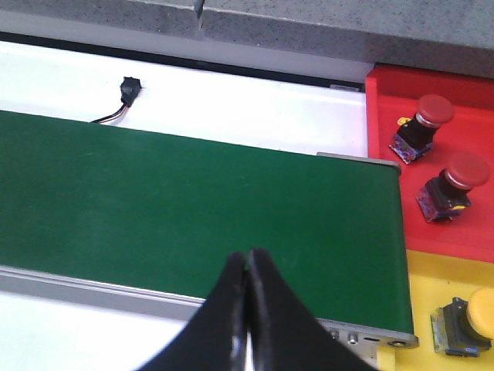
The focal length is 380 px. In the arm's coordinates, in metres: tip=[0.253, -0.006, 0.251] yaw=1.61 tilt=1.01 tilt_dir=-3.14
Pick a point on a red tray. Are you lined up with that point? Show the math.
Red tray: pixel (395, 88)
Where the gripper would land if it went straight down: below the image
Gap right in the image ≈ 0.200 m
Gap up in the image ≈ 0.339 m
Image right, in the arm's axes = (cos(yaw), sin(yaw)) = (cos(1.61), sin(1.61)) = (-0.039, 0.999)
Image up, in the arm's axes = (-sin(yaw), cos(yaw)) = (-0.999, -0.039)
Move = gap right × image right + gap up × image up = 0.200 × (-0.039, 0.999) + 0.339 × (-0.999, -0.039) = (-0.346, 0.187) m
Target = tip + move = (0.253, -0.006) + (-0.346, 0.187) = (-0.093, 0.181) m
Distance to move = √((-0.346)² + 0.187²) = 0.393 m
Lined up (within 0.02 m)? 0.393 ≥ 0.02, so no
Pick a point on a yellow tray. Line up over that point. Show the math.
Yellow tray: pixel (440, 277)
Where the gripper would land if it went straight down: below the image
Gap right in the image ≈ 0.190 m
Gap up in the image ≈ 0.098 m
Image right, in the arm's axes = (cos(yaw), sin(yaw)) = (cos(1.61), sin(1.61)) = (-0.039, 0.999)
Image up, in the arm's axes = (-sin(yaw), cos(yaw)) = (-0.999, -0.039)
Move = gap right × image right + gap up × image up = 0.190 × (-0.039, 0.999) + 0.098 × (-0.999, -0.039) = (-0.105, 0.186) m
Target = tip + move = (0.253, -0.006) + (-0.105, 0.186) = (0.148, 0.180) m
Distance to move = √((-0.105)² + 0.186²) = 0.214 m
Lined up to begin with (within 0.02 m)? 0.214 ≥ 0.02, so no
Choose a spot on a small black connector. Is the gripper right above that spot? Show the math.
Small black connector: pixel (131, 86)
Where the gripper would land if it went straight down: below the image
Gap right in the image ≈ -0.136 m
Gap up in the image ≈ 0.339 m
Image right, in the arm's axes = (cos(yaw), sin(yaw)) = (cos(1.61), sin(1.61)) = (-0.039, 0.999)
Image up, in the arm's axes = (-sin(yaw), cos(yaw)) = (-0.999, -0.039)
Move = gap right × image right + gap up × image up = -0.136 × (-0.039, 0.999) + 0.339 × (-0.999, -0.039) = (-0.333, -0.149) m
Target = tip + move = (0.253, -0.006) + (-0.333, -0.149) = (-0.080, -0.155) m
Distance to move = √((-0.333)² + (-0.149)²) = 0.365 m
Lined up (within 0.02 m)? 0.365 ≥ 0.02, so no
